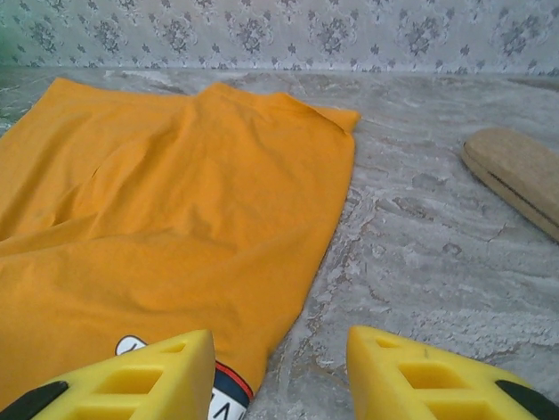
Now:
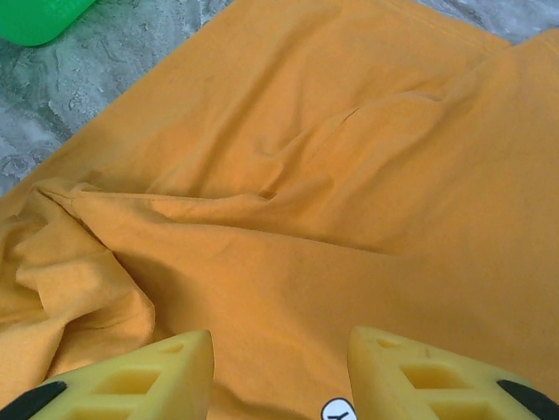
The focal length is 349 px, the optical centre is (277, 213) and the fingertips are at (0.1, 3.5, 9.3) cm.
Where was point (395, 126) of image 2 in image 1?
[126, 163]
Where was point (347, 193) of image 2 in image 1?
[102, 214]
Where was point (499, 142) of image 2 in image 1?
[196, 148]
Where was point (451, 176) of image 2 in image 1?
[172, 177]
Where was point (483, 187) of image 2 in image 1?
[196, 176]
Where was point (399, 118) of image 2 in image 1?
[127, 157]
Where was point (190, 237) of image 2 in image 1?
out of view
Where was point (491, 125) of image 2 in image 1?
[188, 140]
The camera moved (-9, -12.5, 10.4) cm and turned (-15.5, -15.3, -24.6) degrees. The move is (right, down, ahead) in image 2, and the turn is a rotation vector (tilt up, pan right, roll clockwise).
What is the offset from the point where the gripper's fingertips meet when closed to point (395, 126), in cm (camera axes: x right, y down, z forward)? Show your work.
Same point in image 1: (126, 163)
Lens distortion: small
Corrected for the turn = (126, 163) rotated by (15.5, 15.3, 24.6) degrees = (271, 27)
Shift in x = 271 - 395 = -124 px
Pixels from centre = 271 - 277 = -6 px
Depth = (focal length * move right - pixels from centre * move ahead) / shift = (349 * (-9) - (-6) * 10.4) / (-124) = (-3141 - (-62.4)) / (-124) = -3078.6 / (-124) = 24.8 cm
Right of the camera = (x - centre x) * depth / focal length = (395 - 277) * 24.8 / 349 = 8.4 cm
Down from the camera = (y - centre y) * depth / focal length = (126 - 213) * 24.8 / 349 = -6.2 cm
Offset = (right, down, depth) - fingertips = (8.4, -6.2, 24.8) - (0.1, 3.5, 9.3) = (8.3, -9.7, 15.5) cm
Between the fingers? no
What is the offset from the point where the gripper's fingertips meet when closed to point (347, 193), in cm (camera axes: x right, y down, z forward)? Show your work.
Same point in image 1: (102, 214)
Lens distortion: small
Corrected for the turn = (102, 214) rotated by (15.5, 15.3, 24.6) degrees = (233, 71)
Shift in y = 71 - 193 = -122 px
Pixels from centre = 71 - 213 = -142 px
Depth = (focal length * move down - pixels from centre * move ahead) / shift = (349 * (-12.5) - (-142) * 10.4) / (-122) = (-4362.5 - (-1476.8)) / (-122) = -2885.7 / (-122) = 23.7 cm
Right of the camera = (x - centre x) * depth / focal length = (347 - 277) * 23.7 / 349 = 4.8 cm
Down from the camera = (y - centre y) * depth / focal length = (193 - 213) * 23.7 / 349 = -1.4 cm
Offset = (right, down, depth) - fingertips = (4.8, -1.4, 23.7) - (0.1, 3.5, 9.3) = (4.7, -4.9, 14.4) cm
Between the fingers? no
